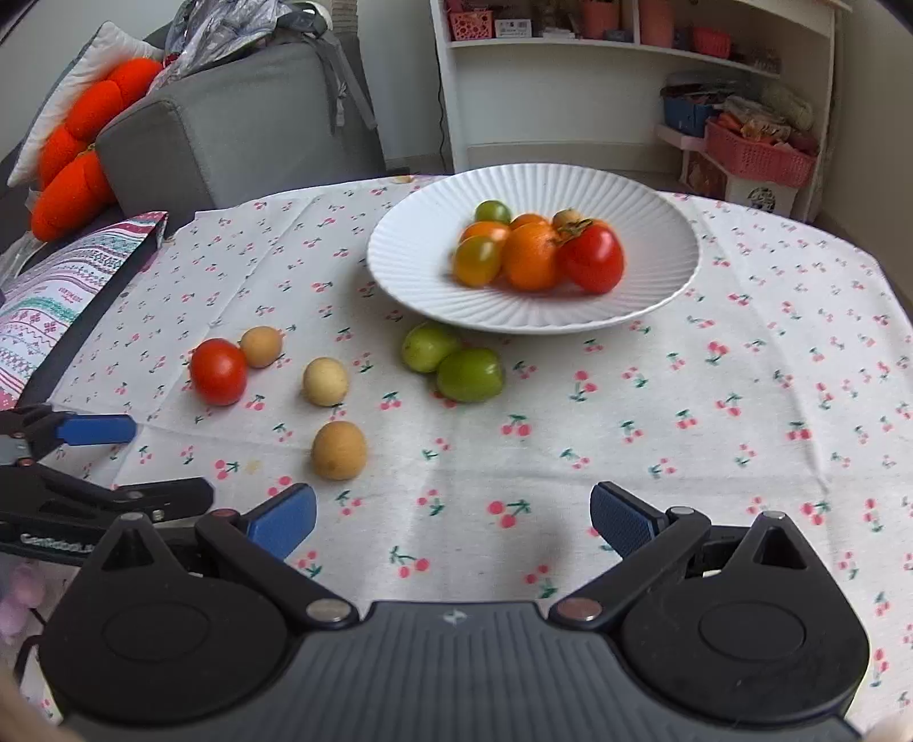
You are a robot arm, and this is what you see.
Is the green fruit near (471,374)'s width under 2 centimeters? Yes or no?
No.
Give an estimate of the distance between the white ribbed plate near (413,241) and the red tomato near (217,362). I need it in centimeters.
14.9 centimeters.
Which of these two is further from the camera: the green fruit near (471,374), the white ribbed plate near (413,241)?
The white ribbed plate.
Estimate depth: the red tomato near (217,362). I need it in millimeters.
215 millimeters.
